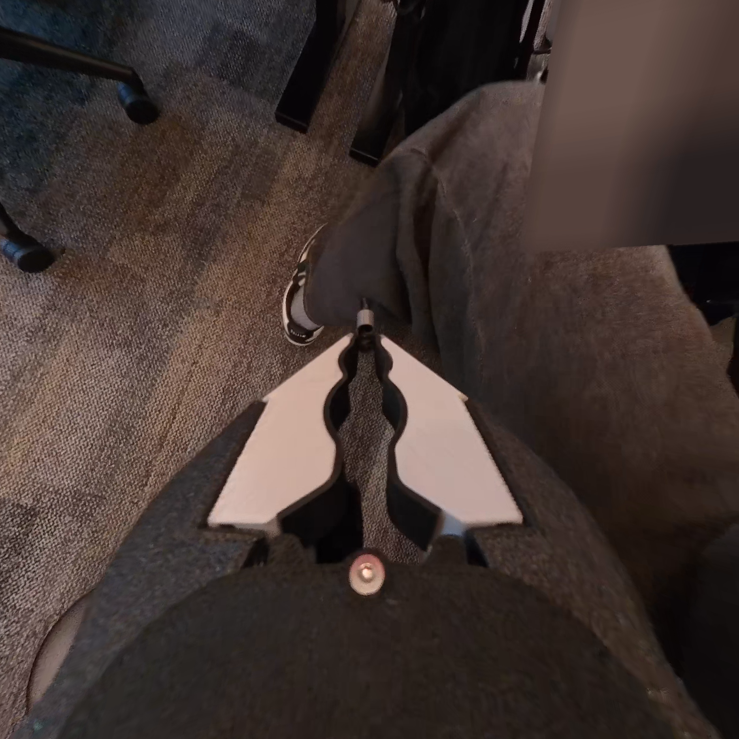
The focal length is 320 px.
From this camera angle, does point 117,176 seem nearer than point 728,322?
No

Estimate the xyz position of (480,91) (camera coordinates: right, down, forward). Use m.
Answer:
(0.073, -0.181, 0.207)

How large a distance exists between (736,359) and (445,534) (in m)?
0.36

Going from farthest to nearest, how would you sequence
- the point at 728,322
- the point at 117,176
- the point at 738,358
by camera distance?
1. the point at 117,176
2. the point at 728,322
3. the point at 738,358

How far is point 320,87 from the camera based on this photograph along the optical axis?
76.8cm

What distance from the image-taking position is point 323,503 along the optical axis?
6.9 centimetres

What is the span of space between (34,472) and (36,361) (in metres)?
0.22

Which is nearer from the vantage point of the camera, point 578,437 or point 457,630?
point 457,630

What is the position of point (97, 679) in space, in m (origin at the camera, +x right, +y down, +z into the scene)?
(-0.037, 0.043, 0.044)

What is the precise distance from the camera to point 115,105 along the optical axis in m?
0.72

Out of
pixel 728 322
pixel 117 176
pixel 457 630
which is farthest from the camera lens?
pixel 117 176

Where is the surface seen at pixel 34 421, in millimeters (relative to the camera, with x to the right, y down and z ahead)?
(-659, 103, 633)

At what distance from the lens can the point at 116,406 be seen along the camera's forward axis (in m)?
0.66

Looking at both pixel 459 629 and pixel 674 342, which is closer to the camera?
pixel 459 629

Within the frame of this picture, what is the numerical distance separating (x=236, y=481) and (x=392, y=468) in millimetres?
35

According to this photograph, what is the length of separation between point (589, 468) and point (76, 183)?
3.317 ft

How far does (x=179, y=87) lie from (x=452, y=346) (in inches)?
38.35

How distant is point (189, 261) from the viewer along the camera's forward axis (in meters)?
0.71

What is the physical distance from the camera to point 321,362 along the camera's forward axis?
11.2 centimetres

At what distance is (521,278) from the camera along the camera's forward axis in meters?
0.16

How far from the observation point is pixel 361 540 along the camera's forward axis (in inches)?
24.60

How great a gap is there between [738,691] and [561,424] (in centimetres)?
9.8

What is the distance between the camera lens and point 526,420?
158 mm
